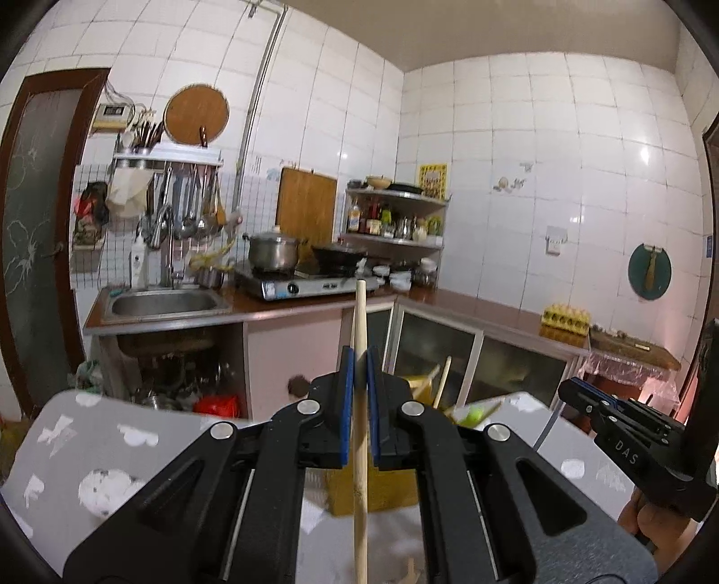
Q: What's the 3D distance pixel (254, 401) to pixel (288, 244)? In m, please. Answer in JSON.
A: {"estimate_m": 0.740}
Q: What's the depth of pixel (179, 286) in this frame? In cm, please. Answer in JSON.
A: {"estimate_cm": 114.2}
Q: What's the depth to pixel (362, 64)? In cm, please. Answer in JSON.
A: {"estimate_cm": 172.7}
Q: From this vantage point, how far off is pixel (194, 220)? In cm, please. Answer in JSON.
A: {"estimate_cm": 118.6}
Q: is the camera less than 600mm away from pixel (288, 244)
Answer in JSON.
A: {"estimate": false}
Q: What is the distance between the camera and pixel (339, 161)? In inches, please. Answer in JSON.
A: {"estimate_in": 71.8}
